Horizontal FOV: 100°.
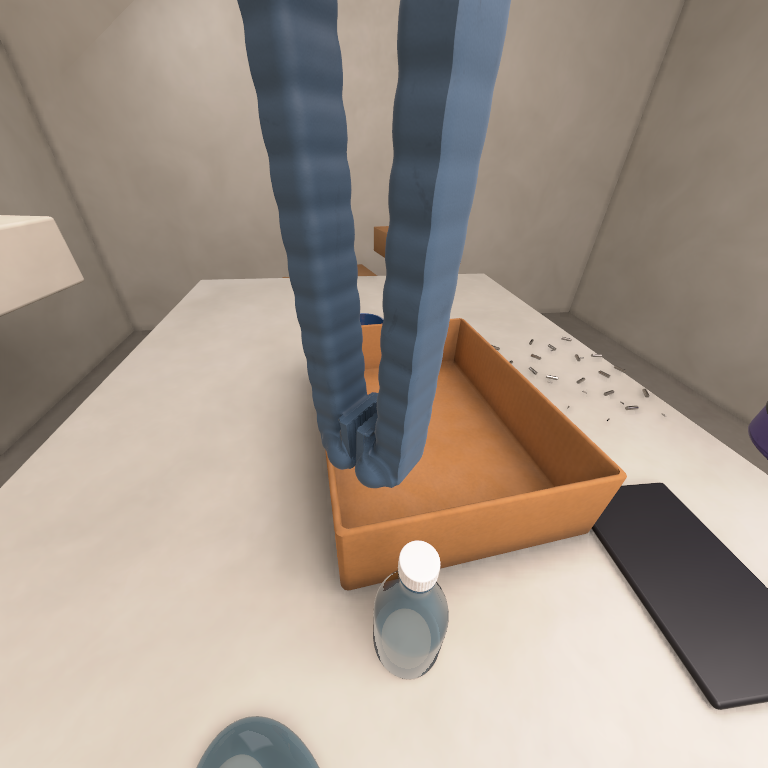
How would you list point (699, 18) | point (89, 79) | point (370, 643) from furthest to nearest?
point (699, 18)
point (89, 79)
point (370, 643)

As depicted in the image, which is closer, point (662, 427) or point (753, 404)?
point (662, 427)

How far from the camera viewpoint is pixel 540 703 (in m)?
0.300

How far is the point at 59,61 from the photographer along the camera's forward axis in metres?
1.648

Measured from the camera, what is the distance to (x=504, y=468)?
51.9 cm

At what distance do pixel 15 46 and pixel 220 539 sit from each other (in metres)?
2.743

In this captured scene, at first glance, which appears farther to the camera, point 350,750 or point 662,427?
point 662,427

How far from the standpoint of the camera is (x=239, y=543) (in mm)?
416

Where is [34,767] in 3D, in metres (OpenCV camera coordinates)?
(-0.284, 0.311, 0.261)

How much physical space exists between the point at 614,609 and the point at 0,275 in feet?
4.375

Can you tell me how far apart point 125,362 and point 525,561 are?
0.912m

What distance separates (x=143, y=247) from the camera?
7.125 ft

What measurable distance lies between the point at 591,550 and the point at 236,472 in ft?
1.698

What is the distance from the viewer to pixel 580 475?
1.428 feet

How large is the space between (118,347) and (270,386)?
2259 millimetres

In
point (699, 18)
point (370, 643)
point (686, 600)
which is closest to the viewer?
point (370, 643)

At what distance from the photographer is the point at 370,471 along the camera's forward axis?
199 mm

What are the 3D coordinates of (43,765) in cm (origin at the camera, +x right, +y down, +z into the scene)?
(-27.7, 31.1, 26.2)

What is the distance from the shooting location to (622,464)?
543 millimetres

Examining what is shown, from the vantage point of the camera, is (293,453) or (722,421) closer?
(293,453)

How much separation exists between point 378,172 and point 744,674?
8.277ft

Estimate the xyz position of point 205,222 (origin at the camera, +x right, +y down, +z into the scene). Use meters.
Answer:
(-1.191, -1.077, 2.148)

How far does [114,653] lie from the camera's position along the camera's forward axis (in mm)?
322
